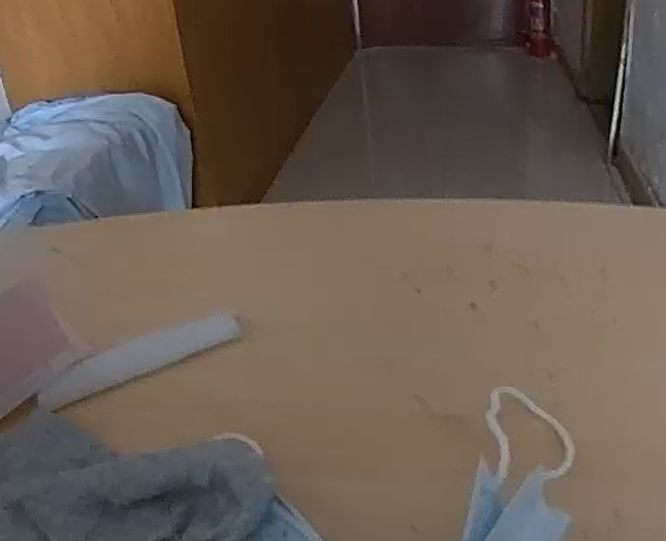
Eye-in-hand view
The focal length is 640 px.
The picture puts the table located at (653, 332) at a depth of 0.282 metres.
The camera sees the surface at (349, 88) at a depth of 3.159 metres.
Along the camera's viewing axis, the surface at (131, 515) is 0.204 metres out.
